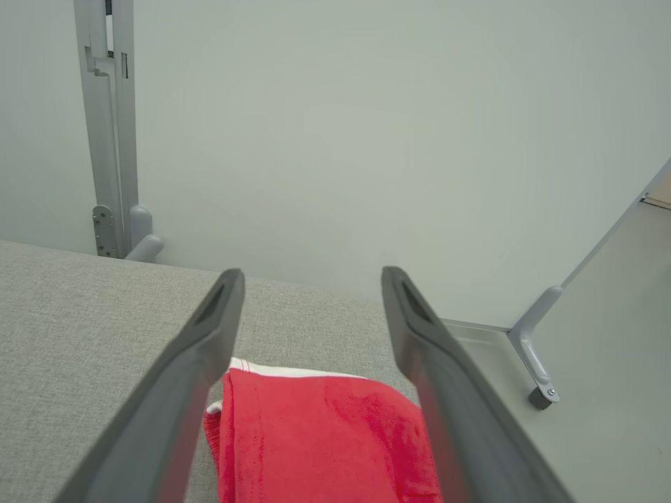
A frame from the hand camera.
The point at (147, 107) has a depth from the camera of 47.8 cm.
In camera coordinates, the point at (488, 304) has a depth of 81.6 cm.
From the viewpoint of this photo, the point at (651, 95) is 57.4 cm away.
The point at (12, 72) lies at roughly 41.4 cm from the camera.
